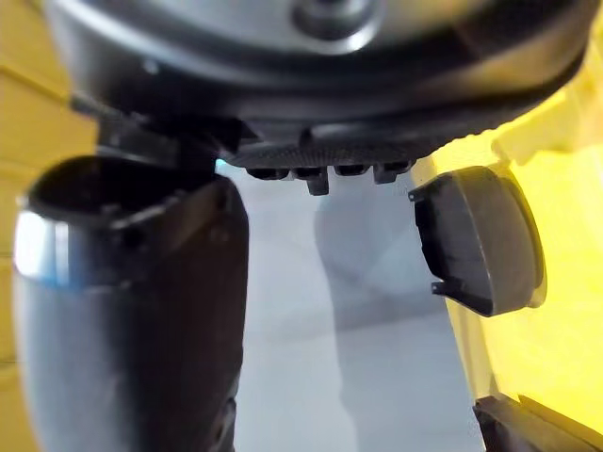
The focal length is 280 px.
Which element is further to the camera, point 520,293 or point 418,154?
point 520,293

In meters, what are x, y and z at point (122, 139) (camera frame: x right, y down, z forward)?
(-0.034, -0.017, 0.052)

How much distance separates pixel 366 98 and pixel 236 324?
56mm

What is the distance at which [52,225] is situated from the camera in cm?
3.6

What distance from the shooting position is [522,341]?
0.26 meters

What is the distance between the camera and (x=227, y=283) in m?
0.06

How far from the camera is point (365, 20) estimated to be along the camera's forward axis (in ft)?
0.14

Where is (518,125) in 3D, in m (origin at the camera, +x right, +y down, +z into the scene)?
(0.147, -0.075, 0.196)

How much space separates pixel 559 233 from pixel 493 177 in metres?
0.05

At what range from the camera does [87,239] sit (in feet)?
0.12

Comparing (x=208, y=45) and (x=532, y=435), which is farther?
(x=532, y=435)

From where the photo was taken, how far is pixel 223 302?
6.2cm

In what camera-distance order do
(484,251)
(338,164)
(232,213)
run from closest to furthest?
(232,213) → (338,164) → (484,251)

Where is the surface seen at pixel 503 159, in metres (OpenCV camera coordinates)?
(0.154, -0.058, 0.222)

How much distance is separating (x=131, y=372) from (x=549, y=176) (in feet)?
0.76

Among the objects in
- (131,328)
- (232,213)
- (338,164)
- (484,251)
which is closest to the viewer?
(131,328)

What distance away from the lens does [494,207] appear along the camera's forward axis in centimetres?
20.1

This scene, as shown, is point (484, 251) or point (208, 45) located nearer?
point (208, 45)

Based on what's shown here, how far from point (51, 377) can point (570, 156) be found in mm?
229

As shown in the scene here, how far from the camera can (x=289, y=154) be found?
7.6 centimetres

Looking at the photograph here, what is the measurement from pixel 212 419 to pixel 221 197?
0.05 m

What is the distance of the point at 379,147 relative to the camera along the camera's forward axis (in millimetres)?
69

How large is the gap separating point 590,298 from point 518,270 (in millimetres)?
41
